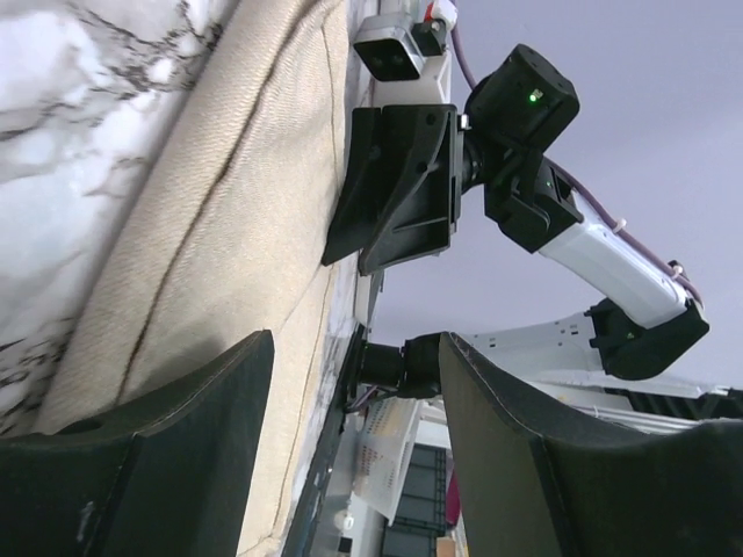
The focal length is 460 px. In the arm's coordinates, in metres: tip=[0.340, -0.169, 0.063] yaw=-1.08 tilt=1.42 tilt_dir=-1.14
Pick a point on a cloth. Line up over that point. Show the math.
Cloth: pixel (213, 263)
Where the gripper would land: (220, 323)
Offset right in the picture ≈ 0.006 m
Offset up in the picture ≈ 0.024 m
Picture right, in the arm's axes = (cos(yaw), sin(yaw)) = (cos(-1.08), sin(-1.08)) = (0.471, -0.882)
Picture up, in the arm's axes = (-sin(yaw), cos(yaw)) = (0.882, 0.471)
Move = offset right × picture right + offset up × picture up = 0.006 × (0.471, -0.882) + 0.024 × (0.882, 0.471) = (0.024, 0.006) m
New position = tip + move = (0.340, -0.169) + (0.024, 0.006) = (0.364, -0.163) m
Distance to move = √(0.024² + 0.006²) = 0.025 m
Lined up already (within 0.02 m)? 0.025 ≥ 0.02, so no
